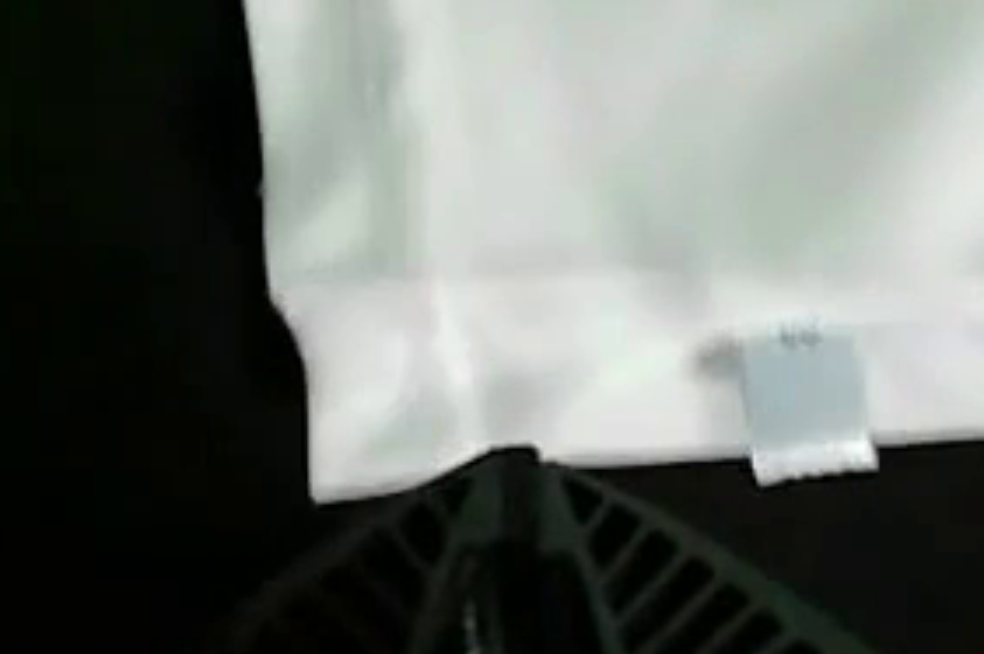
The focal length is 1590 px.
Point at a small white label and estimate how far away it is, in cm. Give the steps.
Position in the image: (810, 407)
Endpoints: (795, 325), (815, 474)
Apparent size = √((815 − 795)² + (474 − 325)²) = 150 px
Real size ≈ 1.8 cm
Depth = focal length × real size / apparent size = 1590 × 1.8 / 150 = 19.1 cm
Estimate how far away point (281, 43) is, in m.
0.166
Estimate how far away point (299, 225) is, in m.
0.171
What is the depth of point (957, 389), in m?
0.184
